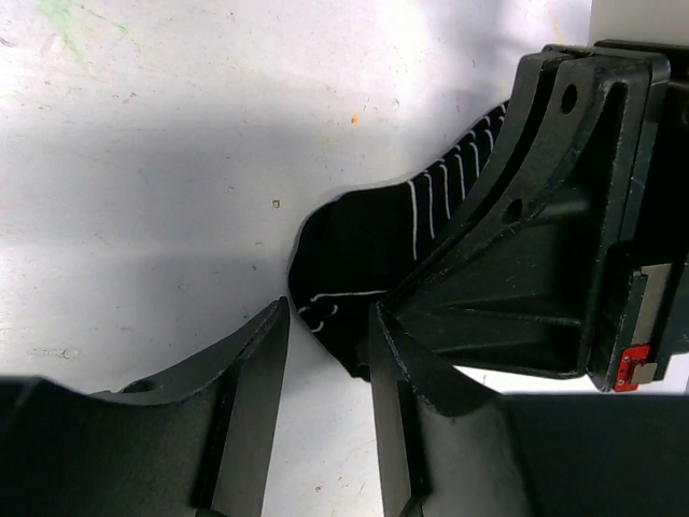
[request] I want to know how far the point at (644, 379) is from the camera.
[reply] The point at (644, 379) appears at a camera distance of 5.3 in.
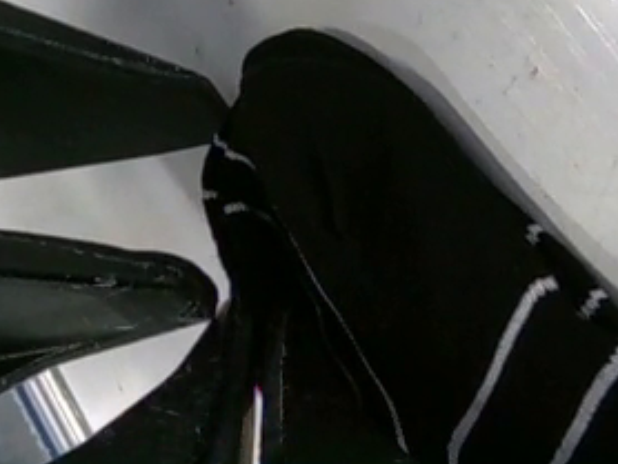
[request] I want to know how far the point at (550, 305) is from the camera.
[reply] The point at (550, 305) appears at a camera distance of 3.7 in.
